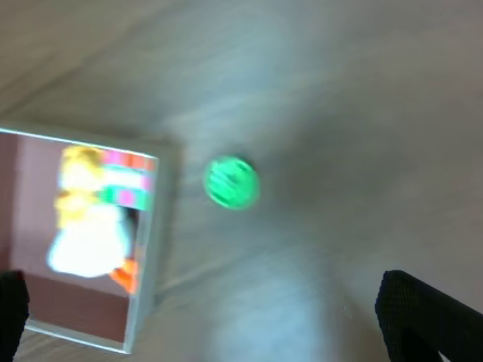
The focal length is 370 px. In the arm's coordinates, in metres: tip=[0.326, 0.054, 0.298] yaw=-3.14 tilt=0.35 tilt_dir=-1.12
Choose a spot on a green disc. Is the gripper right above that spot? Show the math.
Green disc: at (230, 179)
Going straight down, the gripper lands at: (242, 157)
Error right in the image ≈ -0.011 m
Error up in the image ≈ -0.020 m
Image right, in the arm's axes = (cos(yaw), sin(yaw)) = (cos(-3.14), sin(-3.14)) = (-1.000, -0.002)
Image up, in the arm's axes = (-sin(yaw), cos(yaw)) = (0.002, -1.000)
Move = error right * image right + error up * image up = -0.011 * (-1.000, -0.002) + (-0.020) * (0.002, -1.000) = (0.011, 0.020) m
Goal = tip + move = (0.326, 0.054) + (0.011, 0.020) = (0.337, 0.074) m
Length of the move = sqrt(0.011^2 + 0.020^2) = 0.023 m
Lined up (within 0.02 m)? 0.023 >= 0.02, so no
